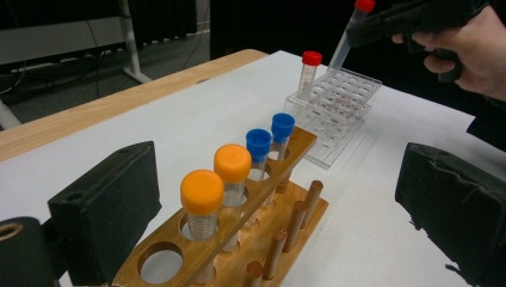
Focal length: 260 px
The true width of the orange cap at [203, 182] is 0.8 inches.
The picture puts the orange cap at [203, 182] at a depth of 4.9 inches.
